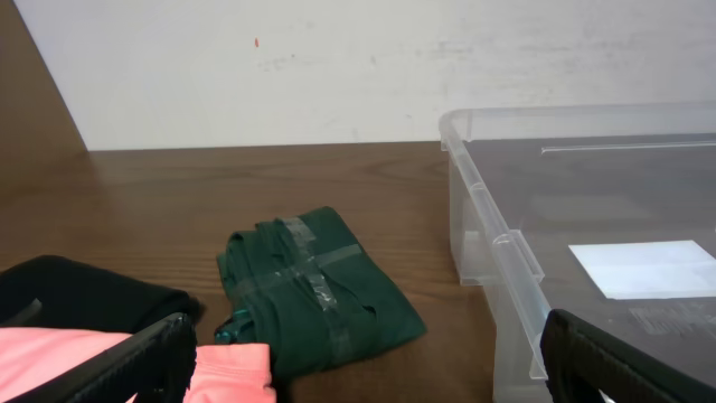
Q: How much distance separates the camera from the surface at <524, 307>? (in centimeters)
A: About 13.6 centimeters.
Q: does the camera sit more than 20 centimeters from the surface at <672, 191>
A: Yes.
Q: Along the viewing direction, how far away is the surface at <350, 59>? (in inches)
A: About 21.3 inches.
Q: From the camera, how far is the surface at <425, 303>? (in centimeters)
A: About 31.7 centimeters.
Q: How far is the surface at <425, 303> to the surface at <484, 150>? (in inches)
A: About 5.8 inches.
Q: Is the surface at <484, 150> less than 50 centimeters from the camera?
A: Yes.
